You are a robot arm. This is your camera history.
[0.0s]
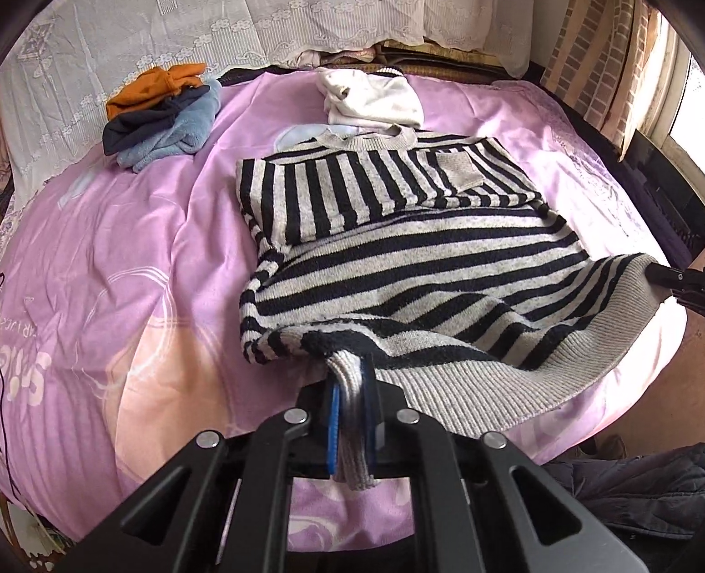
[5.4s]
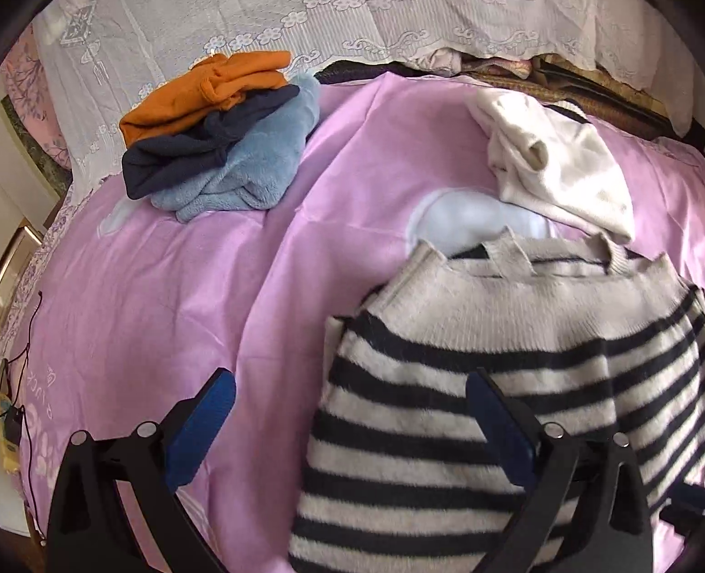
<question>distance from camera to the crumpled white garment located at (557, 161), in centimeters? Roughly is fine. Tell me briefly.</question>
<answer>Looks like 21 centimeters.</answer>
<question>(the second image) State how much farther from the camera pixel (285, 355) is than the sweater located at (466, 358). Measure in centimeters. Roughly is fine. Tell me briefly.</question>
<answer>3 centimeters behind.</answer>
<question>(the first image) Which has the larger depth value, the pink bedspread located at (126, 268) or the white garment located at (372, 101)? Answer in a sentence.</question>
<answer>The white garment is farther.</answer>
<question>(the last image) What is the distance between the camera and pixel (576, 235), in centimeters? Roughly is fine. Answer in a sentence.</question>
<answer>It's about 21 centimeters away.</answer>
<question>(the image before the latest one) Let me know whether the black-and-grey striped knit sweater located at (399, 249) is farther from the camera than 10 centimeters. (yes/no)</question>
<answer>Yes</answer>
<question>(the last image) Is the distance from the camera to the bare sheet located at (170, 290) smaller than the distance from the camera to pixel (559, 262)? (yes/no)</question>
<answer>No</answer>
